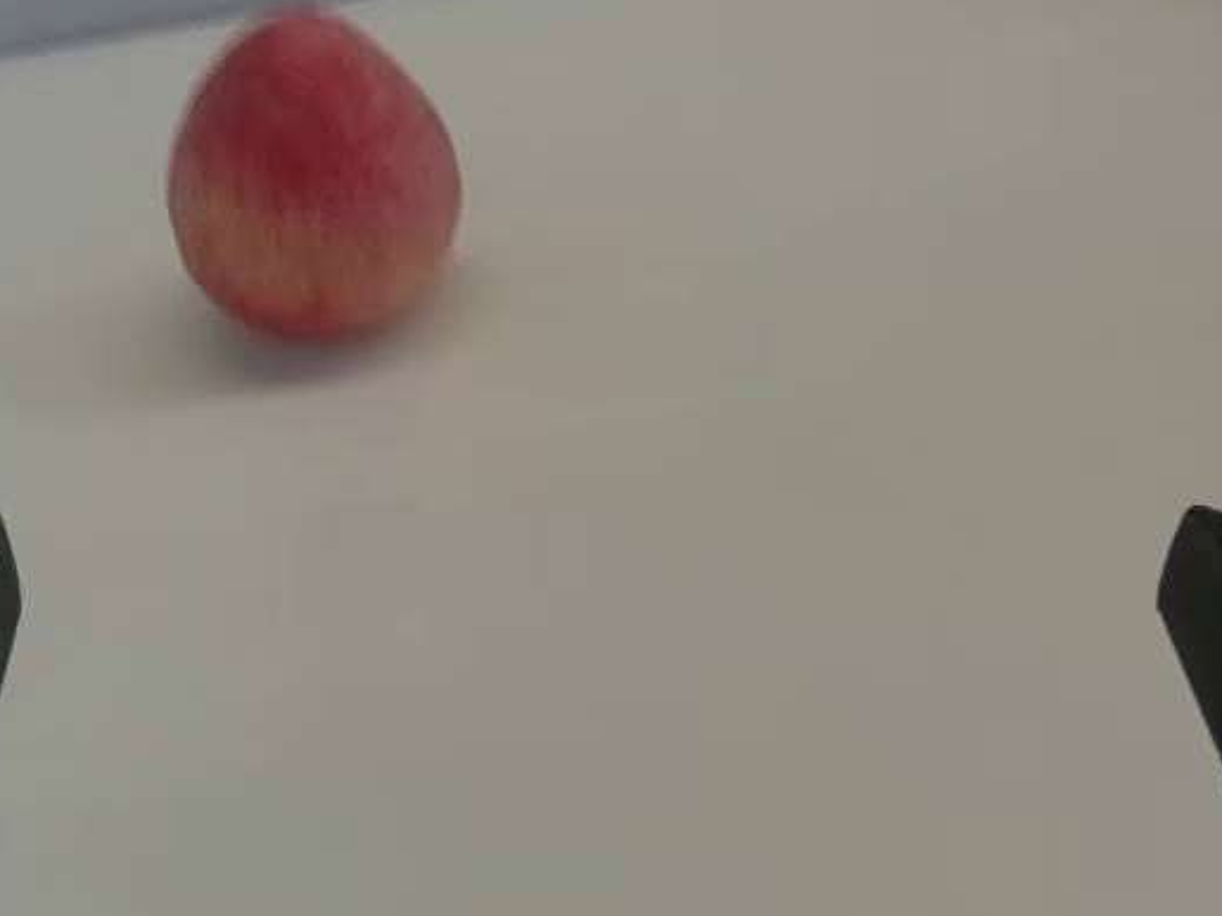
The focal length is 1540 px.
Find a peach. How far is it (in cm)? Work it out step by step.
Position in the image: (309, 172)
Opposite edges: (203, 81), (420, 298)
Span in the image = sqrt((420 - 203)**2 + (298 - 81)**2) = 307 px
Physical span ~ 7.3 cm
Depth = focal length * physical span / span in the image = 1540 * 7.3 / 307 = 36.6 cm
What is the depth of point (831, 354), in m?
0.36
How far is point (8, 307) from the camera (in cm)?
45.7
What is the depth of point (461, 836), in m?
0.27
